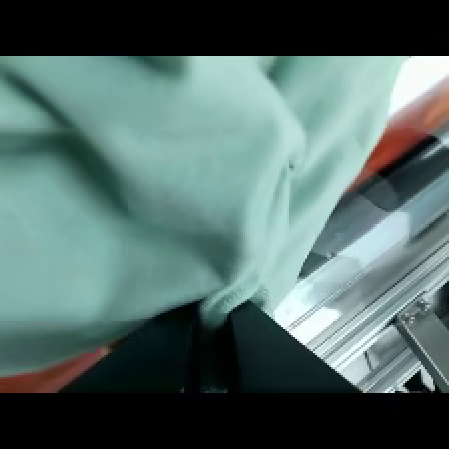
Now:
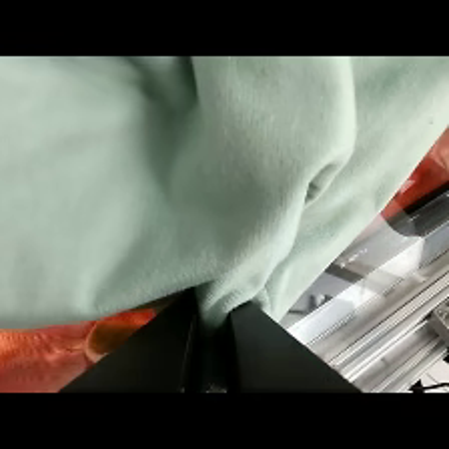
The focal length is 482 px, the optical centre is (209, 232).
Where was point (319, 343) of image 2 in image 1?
hidden
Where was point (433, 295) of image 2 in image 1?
[400, 294]
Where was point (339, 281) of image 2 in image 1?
hidden
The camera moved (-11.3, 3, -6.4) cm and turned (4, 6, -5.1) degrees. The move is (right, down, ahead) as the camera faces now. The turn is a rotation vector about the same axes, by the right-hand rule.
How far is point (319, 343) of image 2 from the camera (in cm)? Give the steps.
In image 1: hidden, so can't triangulate
Depth ≈ 39.7 cm
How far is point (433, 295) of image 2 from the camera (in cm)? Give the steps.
In image 1: (400, 294)
Lens distortion: small
With the camera's turn undone = (400, 294) rotated by (-4, -6, 5.1) degrees = (338, 340)
Parallax in x = 338 − 433 = -95 px
Pixels from centre = 338 − 209 = 129 px
Depth = (focal length × move right − pixels from centre × move ahead) / parallax = (482 × (-11.3) − 129 × (-6.4)) / (-95) = (-5446.6 − (-825.6)) / (-95) = -4621 / (-95) = 48.6 cm
